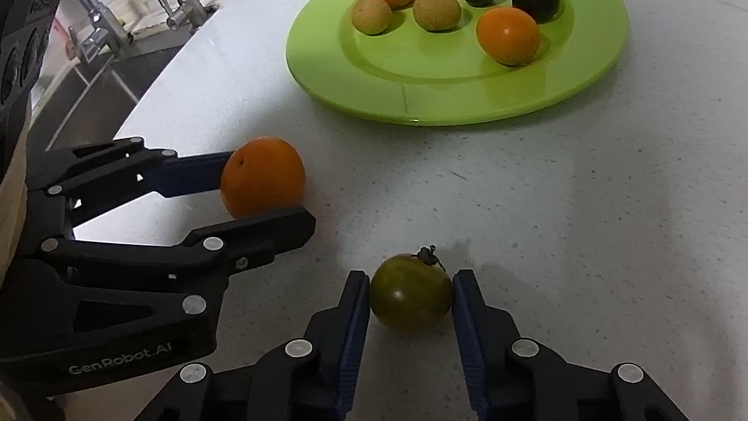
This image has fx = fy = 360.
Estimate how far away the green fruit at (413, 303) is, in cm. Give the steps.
Physical span: about 2.6 cm
Opposite edges: (399, 254), (421, 331)
Apparent span = sqrt((421 - 399)^2 + (331 - 254)^2) = 80 px
Depth = focal length * physical span / apparent span = 360 * 2.6 / 80 = 11.7 cm
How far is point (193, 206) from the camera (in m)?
0.181
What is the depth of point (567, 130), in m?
0.156
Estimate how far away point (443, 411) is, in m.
0.106
